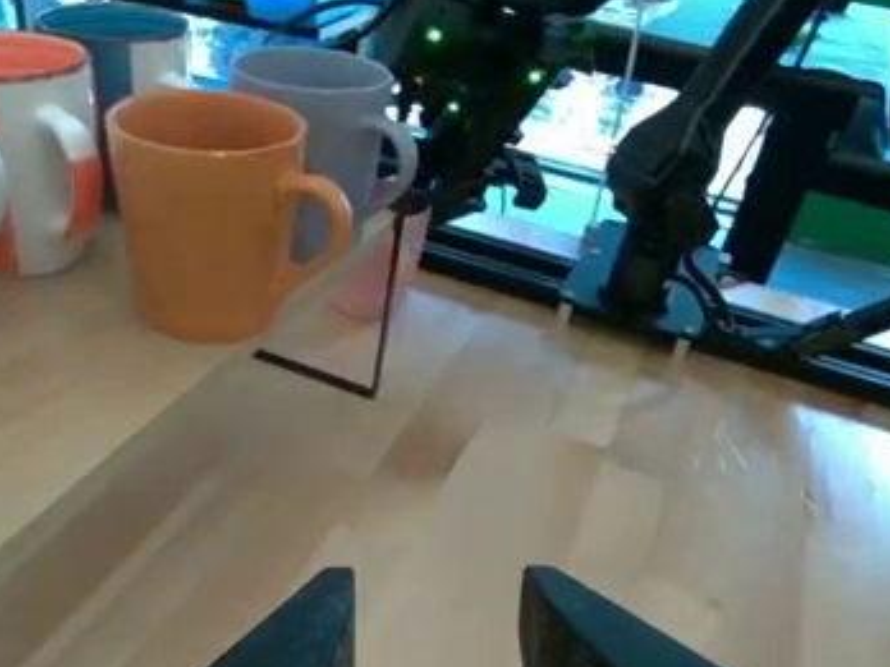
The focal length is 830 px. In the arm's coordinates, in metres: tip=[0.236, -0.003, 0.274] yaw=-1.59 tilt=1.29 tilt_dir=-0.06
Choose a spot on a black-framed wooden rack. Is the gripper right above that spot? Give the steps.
Black-framed wooden rack: at (44, 471)
Spot straight below the gripper: below the picture
Error right in the picture: about -0.115 m
Error up in the picture: about 0.178 m
Picture right, in the arm's axes = (cos(yaw), sin(yaw)) = (cos(-1.59), sin(-1.59)) = (-0.019, -1.000)
Picture up, in the arm's axes = (-sin(yaw), cos(yaw)) = (1.000, -0.019)
Move = error right * picture right + error up * picture up = -0.115 * (-0.019, -1.000) + 0.178 * (1.000, -0.019) = (0.180, 0.112) m
Target = tip + move = (0.236, -0.003) + (0.180, 0.112) = (0.416, 0.109) m
Length of the move = sqrt(0.180^2 + 0.112^2) = 0.212 m
Lined up (within 0.02 m)? 0.212 >= 0.02, so no
